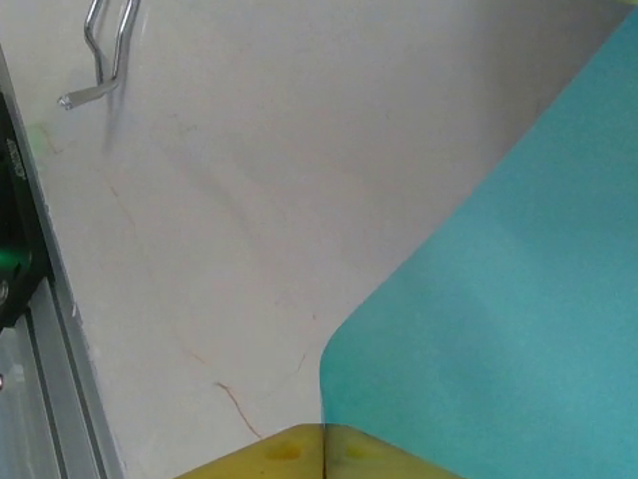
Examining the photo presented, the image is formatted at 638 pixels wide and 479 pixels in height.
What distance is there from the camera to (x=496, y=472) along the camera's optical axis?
0.117m

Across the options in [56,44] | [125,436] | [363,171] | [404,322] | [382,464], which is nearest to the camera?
[382,464]

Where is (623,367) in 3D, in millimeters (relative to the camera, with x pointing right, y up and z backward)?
(62, -26, -106)

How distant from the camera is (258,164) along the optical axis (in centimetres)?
19.3

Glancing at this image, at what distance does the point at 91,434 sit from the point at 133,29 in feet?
0.666

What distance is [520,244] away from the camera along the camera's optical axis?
125 mm

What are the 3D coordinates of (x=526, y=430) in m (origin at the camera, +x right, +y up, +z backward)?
(0.045, -0.042, -0.115)

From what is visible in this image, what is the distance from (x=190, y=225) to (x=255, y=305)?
0.053 metres

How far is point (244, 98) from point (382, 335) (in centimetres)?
11.2

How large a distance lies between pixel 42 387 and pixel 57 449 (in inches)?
1.48

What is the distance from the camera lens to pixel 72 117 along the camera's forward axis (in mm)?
311

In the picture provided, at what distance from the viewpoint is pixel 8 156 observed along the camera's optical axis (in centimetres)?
34.5

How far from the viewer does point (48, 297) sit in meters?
0.286

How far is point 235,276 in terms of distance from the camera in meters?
0.189

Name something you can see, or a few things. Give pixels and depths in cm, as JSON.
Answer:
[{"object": "paper", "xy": [562, 315], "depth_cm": 11.5}]

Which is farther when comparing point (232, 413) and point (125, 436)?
point (125, 436)

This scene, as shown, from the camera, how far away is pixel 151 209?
23.4cm

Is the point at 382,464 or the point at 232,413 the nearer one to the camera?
the point at 382,464
